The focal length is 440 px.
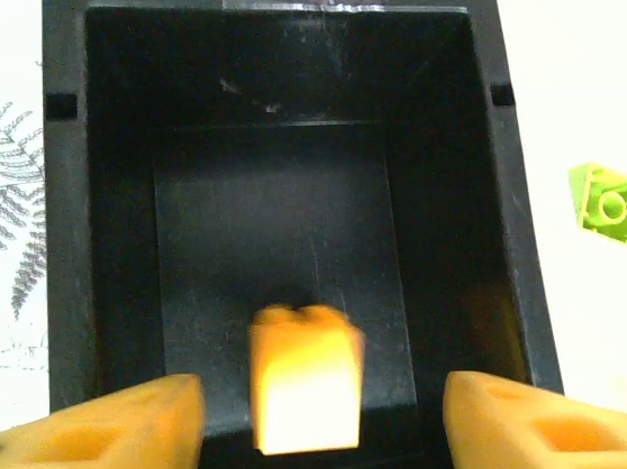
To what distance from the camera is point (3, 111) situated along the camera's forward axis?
17.2 cm

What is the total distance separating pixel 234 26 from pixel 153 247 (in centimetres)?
8.4

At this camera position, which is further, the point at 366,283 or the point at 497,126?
the point at 366,283

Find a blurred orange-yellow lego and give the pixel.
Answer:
(305, 380)

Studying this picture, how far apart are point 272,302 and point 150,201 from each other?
6.1 centimetres

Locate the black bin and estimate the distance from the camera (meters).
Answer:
[65,244], 0.096 meters

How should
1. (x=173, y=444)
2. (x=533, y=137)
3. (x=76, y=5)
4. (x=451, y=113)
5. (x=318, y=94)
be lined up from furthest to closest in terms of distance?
(x=533, y=137)
(x=318, y=94)
(x=451, y=113)
(x=76, y=5)
(x=173, y=444)

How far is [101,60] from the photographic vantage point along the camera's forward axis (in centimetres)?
11.4

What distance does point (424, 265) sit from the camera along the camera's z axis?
164mm

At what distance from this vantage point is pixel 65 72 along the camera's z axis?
0.330 ft

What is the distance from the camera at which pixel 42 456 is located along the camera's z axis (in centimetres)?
6.4

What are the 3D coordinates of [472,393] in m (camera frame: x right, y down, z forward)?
(0.029, 0.029, 0.080)

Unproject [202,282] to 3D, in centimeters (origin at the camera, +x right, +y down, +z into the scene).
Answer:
(-4.3, 1.9, 17.2)

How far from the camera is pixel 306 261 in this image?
0.180m

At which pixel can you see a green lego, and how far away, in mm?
(610, 202), 188 mm

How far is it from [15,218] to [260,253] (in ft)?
0.310

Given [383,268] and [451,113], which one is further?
[383,268]

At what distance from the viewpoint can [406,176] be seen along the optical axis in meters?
0.175

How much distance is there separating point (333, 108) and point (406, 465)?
143 millimetres

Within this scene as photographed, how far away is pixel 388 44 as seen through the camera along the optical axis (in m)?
0.135
